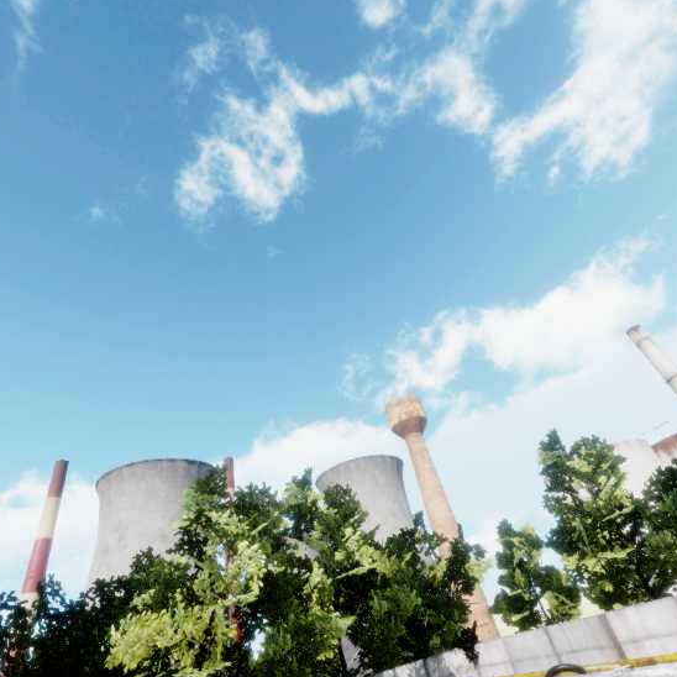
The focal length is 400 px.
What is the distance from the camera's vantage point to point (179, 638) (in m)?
9.43

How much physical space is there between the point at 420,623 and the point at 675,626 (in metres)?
10.7

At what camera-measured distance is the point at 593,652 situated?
46.1 ft

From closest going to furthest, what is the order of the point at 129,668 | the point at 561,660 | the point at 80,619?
the point at 129,668 → the point at 80,619 → the point at 561,660

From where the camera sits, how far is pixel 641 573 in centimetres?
1580

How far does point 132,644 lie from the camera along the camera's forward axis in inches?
369

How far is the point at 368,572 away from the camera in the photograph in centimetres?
1493

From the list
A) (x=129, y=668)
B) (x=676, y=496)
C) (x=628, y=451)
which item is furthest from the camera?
(x=628, y=451)

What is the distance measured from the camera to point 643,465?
42570mm

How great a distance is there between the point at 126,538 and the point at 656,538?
80.3 metres

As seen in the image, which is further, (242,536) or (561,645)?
(561,645)

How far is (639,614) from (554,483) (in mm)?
6024

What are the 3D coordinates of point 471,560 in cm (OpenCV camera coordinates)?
(740, 1240, 2108)

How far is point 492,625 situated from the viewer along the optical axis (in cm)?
5408

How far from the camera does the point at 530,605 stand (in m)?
20.4

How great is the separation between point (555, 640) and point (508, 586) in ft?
20.0

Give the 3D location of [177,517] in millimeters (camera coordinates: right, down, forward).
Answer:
(-30513, 34505, 75545)

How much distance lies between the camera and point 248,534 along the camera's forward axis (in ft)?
38.0

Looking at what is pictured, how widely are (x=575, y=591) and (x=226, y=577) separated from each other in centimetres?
1913

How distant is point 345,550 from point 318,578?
1.53 meters

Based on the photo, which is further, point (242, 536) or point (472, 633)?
point (472, 633)

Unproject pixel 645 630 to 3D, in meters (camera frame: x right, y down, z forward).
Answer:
(10.59, 10.12, 12.73)
